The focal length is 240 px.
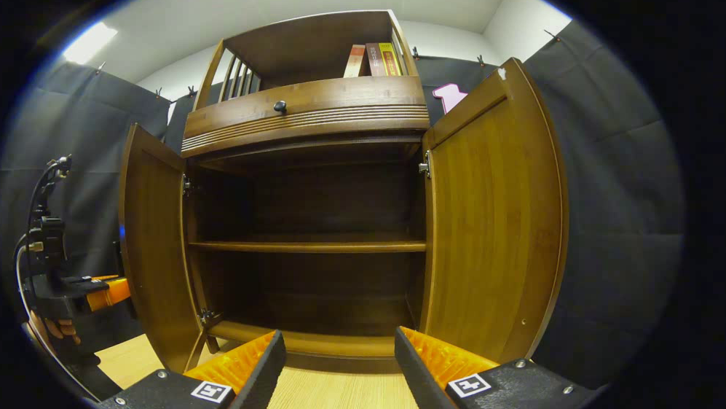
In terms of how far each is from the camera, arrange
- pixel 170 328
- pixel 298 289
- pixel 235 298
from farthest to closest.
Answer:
pixel 298 289 > pixel 235 298 > pixel 170 328

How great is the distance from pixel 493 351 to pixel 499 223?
5.53 inches

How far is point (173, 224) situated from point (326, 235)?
0.351 metres

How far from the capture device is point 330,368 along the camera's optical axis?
43.4 centimetres

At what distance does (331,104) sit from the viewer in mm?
399

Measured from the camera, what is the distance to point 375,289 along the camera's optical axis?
0.728 m

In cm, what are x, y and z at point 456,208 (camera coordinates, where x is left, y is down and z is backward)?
(-12.4, 0.4, -29.1)

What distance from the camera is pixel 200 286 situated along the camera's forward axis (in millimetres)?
422

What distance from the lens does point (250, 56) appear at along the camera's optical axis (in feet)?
2.025

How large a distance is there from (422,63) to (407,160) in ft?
2.459

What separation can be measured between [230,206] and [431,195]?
55.5 cm

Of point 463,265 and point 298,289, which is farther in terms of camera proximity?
point 298,289

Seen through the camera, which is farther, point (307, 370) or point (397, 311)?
point (397, 311)

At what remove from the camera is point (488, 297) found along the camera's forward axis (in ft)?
0.634

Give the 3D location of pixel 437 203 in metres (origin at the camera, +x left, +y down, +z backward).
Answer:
(-0.119, -0.004, -0.360)

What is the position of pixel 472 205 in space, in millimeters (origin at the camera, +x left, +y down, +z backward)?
(-127, 0, -246)

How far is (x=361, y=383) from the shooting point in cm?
37.6

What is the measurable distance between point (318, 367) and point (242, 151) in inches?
23.54

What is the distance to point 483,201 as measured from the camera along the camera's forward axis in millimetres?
223

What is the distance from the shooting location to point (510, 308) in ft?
0.504

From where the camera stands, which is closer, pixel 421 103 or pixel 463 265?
pixel 463 265

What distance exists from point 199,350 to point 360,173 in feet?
2.398

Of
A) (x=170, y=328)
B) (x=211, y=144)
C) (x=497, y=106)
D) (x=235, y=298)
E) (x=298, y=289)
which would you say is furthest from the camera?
(x=298, y=289)
